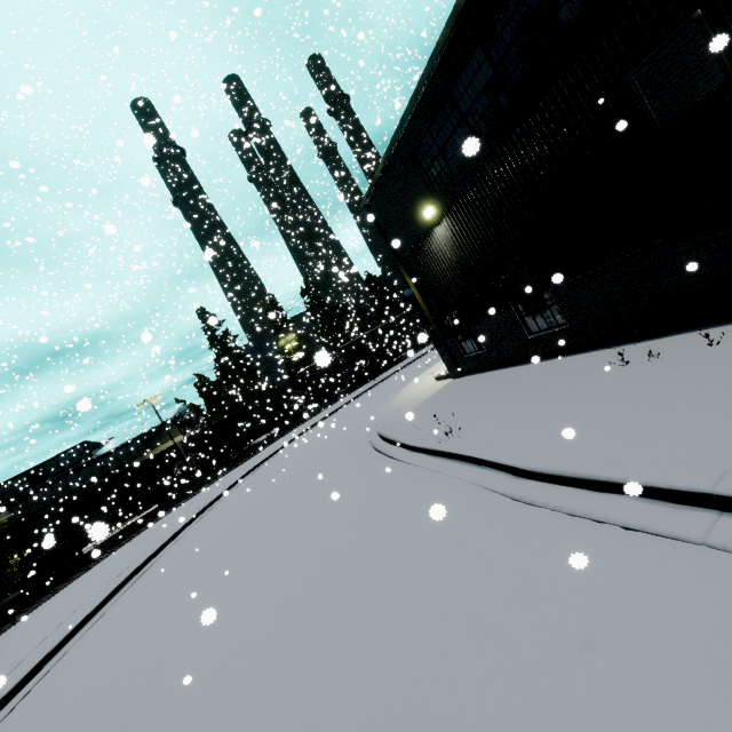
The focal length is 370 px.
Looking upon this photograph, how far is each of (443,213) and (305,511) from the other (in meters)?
9.45

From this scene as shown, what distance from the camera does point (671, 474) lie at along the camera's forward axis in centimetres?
364

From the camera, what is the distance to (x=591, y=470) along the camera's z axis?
4.40 m

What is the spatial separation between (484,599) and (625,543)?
59.0 inches

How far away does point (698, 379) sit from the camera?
16.8 ft

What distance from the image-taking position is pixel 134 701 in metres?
5.62

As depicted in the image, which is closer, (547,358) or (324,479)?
(547,358)

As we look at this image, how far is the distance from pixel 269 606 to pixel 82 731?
3.19 meters

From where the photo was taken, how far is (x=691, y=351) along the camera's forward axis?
19.7 ft

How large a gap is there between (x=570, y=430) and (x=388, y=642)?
3445 millimetres

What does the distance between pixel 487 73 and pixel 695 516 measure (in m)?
8.96

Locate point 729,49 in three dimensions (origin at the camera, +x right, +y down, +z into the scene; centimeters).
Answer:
(482, -420, 486)

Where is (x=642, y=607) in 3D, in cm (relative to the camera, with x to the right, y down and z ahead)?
(220, 193, 291)

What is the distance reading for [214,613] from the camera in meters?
3.41

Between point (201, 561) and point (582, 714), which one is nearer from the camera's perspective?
point (582, 714)

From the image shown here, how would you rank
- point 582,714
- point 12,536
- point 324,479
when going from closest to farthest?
point 582,714
point 324,479
point 12,536

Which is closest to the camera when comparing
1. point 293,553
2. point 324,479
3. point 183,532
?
point 293,553

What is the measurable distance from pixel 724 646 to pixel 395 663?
268 centimetres

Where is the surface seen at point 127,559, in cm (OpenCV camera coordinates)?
(-1054, 857, 1617)

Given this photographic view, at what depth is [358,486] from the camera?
9.52m

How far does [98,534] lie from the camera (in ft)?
10.1

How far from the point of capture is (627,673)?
256cm

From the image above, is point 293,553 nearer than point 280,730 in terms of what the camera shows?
No
